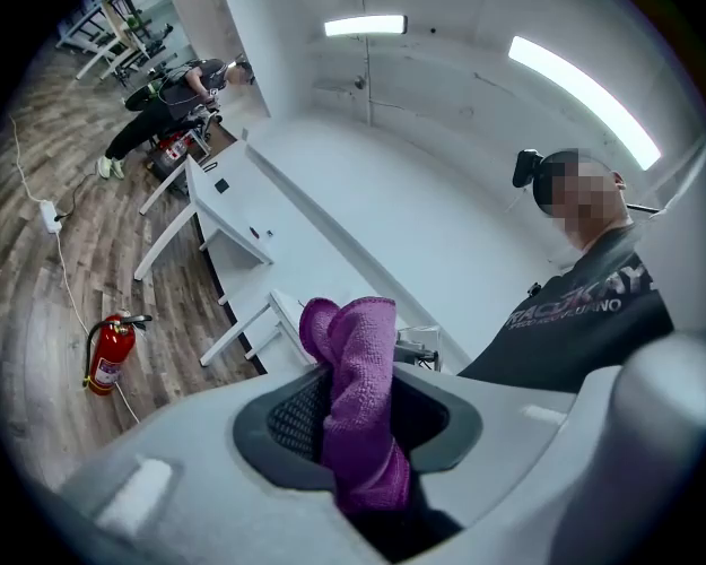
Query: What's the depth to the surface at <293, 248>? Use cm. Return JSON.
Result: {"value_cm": 167.0}
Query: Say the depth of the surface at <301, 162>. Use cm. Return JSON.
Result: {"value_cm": 190.1}
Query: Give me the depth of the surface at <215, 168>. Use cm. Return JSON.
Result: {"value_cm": 238.1}
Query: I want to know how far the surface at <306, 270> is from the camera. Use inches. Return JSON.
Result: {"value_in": 62.2}
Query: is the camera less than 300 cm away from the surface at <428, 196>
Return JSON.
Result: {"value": true}
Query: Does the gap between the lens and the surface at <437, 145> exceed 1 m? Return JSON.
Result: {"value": true}
